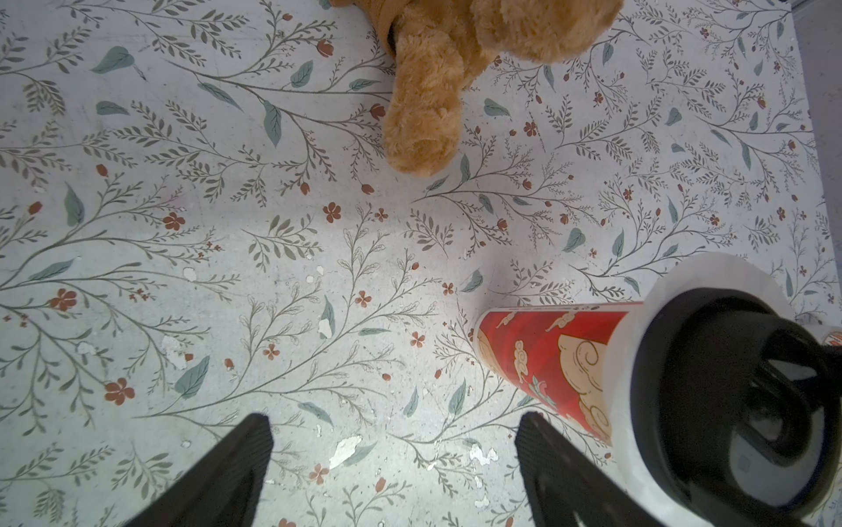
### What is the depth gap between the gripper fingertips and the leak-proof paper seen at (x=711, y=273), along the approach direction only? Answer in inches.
1.9 in.

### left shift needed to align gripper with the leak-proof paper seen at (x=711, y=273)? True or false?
False.

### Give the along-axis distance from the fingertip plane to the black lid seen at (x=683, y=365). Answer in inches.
0.9 in.

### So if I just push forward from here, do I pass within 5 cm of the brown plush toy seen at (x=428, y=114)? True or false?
False.

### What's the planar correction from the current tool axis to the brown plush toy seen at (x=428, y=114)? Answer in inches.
Right by 0.8 in / up by 3.2 in.

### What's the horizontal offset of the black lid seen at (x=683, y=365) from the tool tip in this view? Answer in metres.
Right by 0.111 m.

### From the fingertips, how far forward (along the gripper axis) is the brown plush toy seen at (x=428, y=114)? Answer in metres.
0.180 m.

